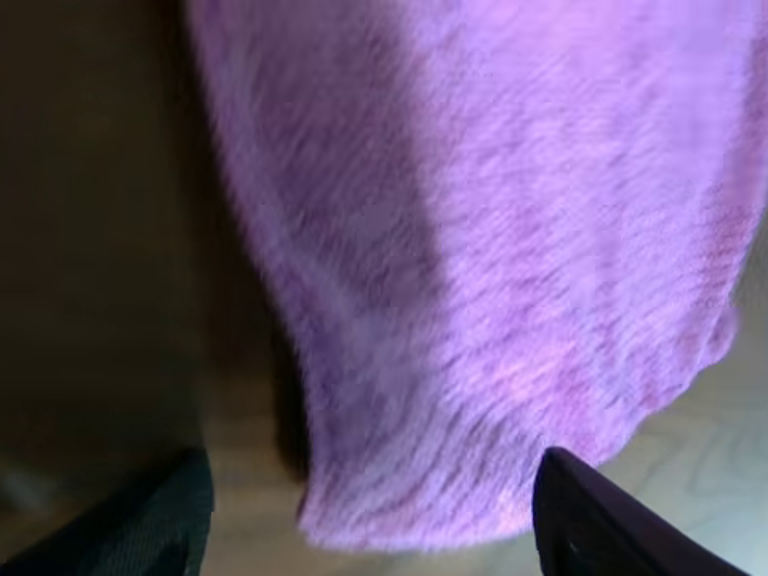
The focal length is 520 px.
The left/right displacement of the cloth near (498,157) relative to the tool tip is 1.3 inches right.
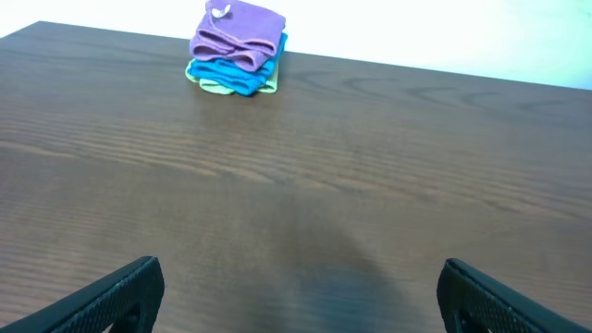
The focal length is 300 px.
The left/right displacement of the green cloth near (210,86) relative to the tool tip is 5.2 inches left.
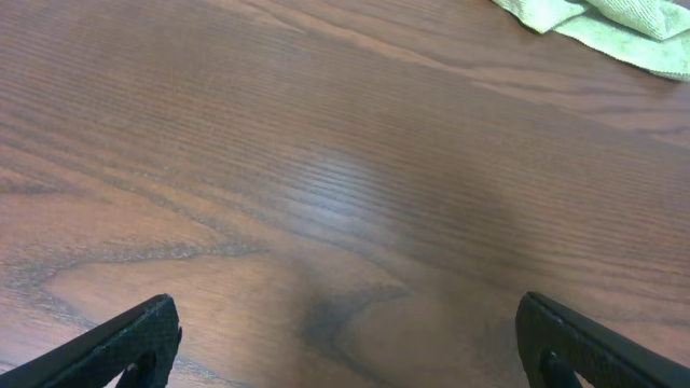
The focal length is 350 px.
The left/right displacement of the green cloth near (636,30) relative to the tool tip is 11.7 inches right.
